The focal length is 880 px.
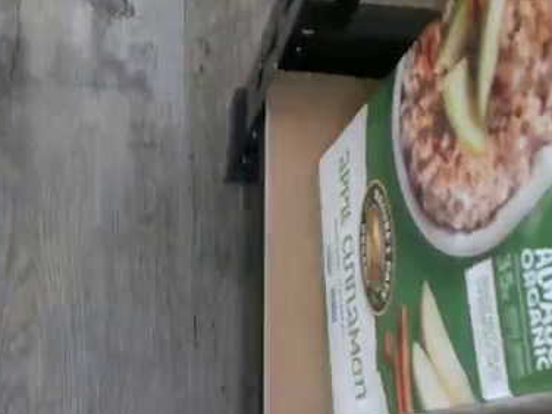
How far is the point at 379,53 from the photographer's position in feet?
1.35

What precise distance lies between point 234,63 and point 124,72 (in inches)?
2.52

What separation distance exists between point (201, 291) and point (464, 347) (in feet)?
0.79

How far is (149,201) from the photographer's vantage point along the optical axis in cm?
48.8

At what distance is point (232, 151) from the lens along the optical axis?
0.48m

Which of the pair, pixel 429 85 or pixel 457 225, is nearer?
pixel 457 225

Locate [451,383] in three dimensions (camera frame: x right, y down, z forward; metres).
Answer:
(0.053, 0.053, 0.264)

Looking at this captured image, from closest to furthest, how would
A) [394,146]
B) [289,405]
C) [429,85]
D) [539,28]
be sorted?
1. [539,28]
2. [429,85]
3. [394,146]
4. [289,405]

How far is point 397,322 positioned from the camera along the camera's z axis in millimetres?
305

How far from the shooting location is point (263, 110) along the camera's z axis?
1.400 ft

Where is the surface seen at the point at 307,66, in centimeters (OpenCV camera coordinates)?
(1.5, -6.8, 43.9)

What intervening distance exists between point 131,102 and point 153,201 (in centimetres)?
6.0

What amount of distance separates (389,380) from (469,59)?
117 mm

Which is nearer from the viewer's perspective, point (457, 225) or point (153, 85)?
point (457, 225)

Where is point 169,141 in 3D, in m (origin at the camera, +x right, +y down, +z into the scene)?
(-0.060, -0.037, 0.502)

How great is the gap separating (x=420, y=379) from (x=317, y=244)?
13.5 cm

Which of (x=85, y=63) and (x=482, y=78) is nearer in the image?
(x=482, y=78)

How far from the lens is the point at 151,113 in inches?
19.88

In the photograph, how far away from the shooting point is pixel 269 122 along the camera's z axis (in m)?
0.43

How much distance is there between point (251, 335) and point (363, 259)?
0.15 m

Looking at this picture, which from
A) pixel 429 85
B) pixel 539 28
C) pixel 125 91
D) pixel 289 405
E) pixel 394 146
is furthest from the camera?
pixel 125 91

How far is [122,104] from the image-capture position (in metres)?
0.50

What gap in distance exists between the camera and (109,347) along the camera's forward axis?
0.46 metres
